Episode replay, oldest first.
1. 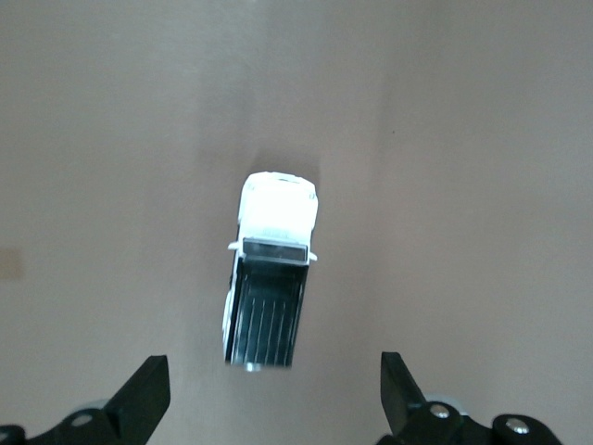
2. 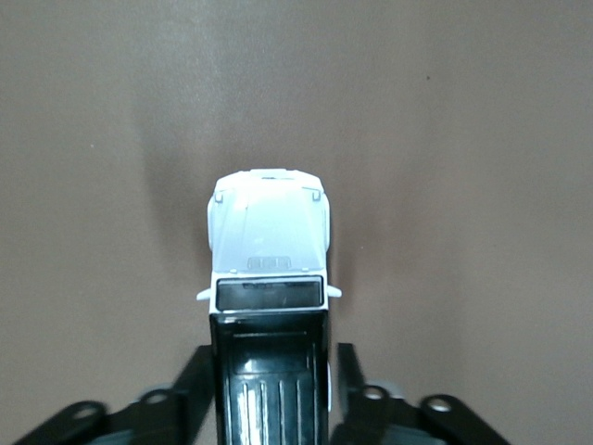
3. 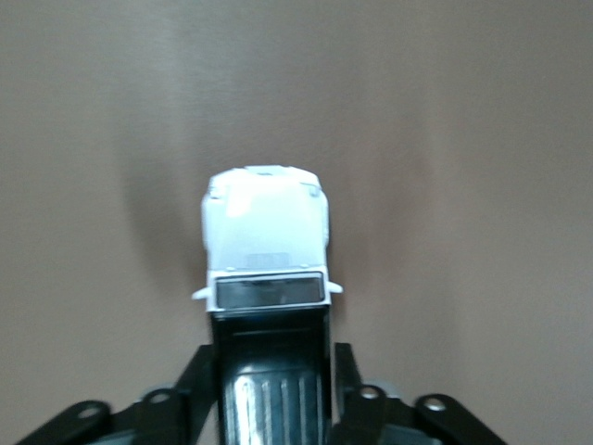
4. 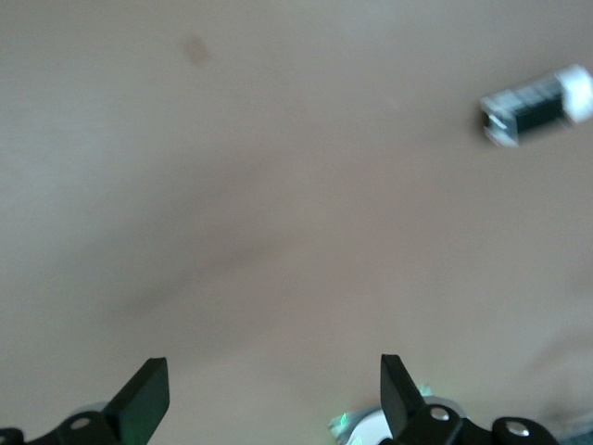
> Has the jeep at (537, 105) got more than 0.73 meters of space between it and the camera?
No.
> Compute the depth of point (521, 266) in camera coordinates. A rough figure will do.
Measured from the camera, point (521, 266) is 0.56 meters away.
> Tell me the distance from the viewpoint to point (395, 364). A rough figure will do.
From where the picture was taken, point (395, 364) is about 0.13 meters away.
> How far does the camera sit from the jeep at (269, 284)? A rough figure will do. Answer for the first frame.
The camera is separated from the jeep at (269, 284) by 0.22 meters.
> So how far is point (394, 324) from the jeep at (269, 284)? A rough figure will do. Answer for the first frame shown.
Straight-line distance, point (394, 324) to the jeep at (269, 284): 0.12 meters.
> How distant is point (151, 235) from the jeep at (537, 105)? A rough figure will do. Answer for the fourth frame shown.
Between the jeep at (537, 105) and point (151, 235), the distance is 0.53 meters.
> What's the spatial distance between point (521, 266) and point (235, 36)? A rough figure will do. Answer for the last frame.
Measured in 3D, the distance from point (521, 266) to point (235, 36) is 0.53 meters.
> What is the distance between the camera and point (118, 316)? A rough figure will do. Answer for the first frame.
The depth of point (118, 316) is 0.25 meters.
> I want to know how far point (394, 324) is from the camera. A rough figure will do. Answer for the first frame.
Point (394, 324) has a depth from the camera of 0.29 meters.
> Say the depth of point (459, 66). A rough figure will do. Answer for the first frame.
In camera coordinates, point (459, 66) has a depth of 0.26 meters.
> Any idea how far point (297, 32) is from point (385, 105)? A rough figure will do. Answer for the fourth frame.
The actual distance between point (297, 32) and point (385, 105) is close to 0.14 meters.
